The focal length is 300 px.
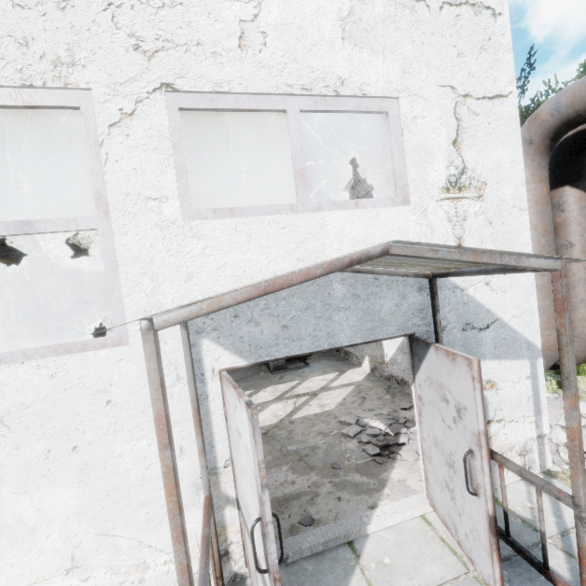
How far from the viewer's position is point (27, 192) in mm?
9567

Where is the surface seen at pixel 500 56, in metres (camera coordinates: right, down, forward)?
(2.80, -3.19, 4.01)

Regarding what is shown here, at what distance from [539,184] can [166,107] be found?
5496mm

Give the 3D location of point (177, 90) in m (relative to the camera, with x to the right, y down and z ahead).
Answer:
(-1.18, -2.07, 3.06)

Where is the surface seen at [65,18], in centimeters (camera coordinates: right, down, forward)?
(-214, -258, 282)

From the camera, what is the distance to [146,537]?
3.01 metres

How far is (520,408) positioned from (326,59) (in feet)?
16.9

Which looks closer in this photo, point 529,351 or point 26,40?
point 26,40

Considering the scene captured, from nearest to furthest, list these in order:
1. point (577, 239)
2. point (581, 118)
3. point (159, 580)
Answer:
point (159, 580)
point (581, 118)
point (577, 239)

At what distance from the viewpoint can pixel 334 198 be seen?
9.96 meters

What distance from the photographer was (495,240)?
158 inches

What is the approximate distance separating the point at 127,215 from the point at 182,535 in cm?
268

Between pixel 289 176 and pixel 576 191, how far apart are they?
8233 millimetres

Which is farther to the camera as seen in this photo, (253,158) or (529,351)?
(253,158)

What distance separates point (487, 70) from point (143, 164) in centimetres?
453

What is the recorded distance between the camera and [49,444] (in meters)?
2.81

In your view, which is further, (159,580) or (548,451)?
(548,451)

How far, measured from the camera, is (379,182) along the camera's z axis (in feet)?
23.8

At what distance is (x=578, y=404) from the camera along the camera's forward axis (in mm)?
2297

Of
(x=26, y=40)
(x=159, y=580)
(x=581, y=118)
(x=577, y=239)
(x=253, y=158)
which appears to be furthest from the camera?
(x=253, y=158)

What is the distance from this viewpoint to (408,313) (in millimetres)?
3700

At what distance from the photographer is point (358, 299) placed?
3.54 meters

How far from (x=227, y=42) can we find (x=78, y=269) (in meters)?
17.2
